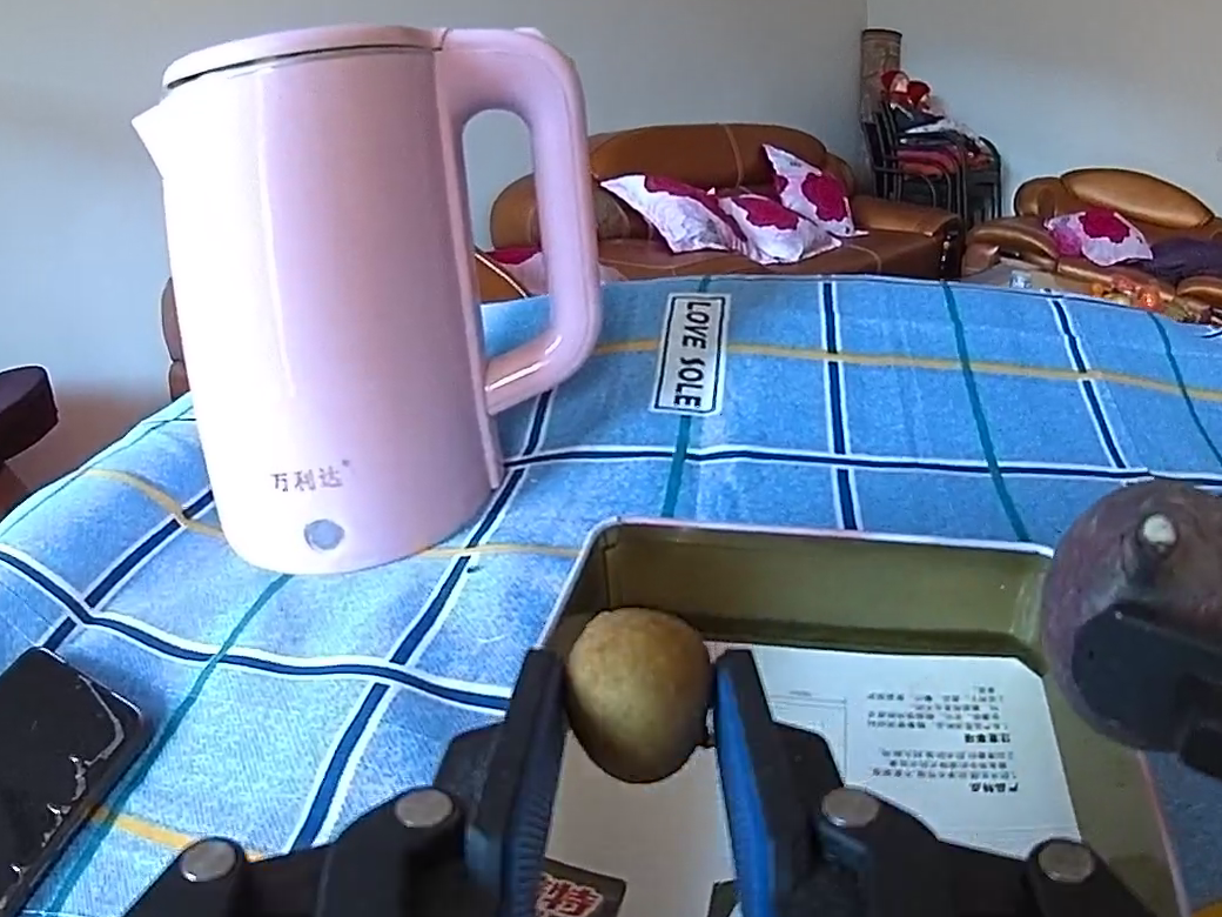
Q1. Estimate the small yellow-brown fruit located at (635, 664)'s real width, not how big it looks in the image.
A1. 0.022 meters

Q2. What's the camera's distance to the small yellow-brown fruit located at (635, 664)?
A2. 0.108 meters

